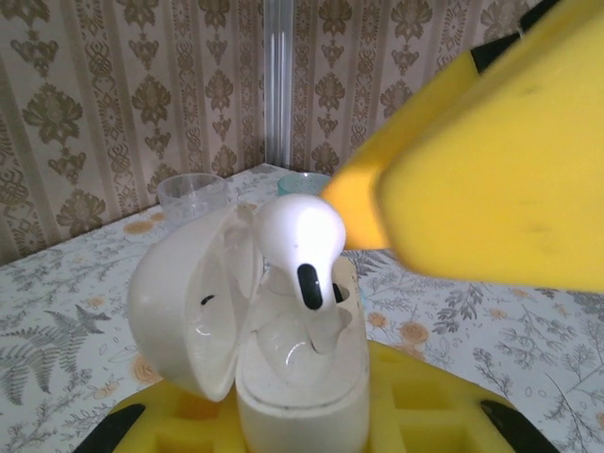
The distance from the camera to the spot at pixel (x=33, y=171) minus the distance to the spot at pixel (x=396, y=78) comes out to -19 cm.
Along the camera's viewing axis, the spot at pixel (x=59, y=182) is 48 cm out.
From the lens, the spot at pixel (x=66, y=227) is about 50 cm away.
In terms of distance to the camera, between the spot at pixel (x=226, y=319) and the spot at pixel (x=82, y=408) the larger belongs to the spot at pixel (x=82, y=408).
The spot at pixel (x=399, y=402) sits 7 cm from the camera.
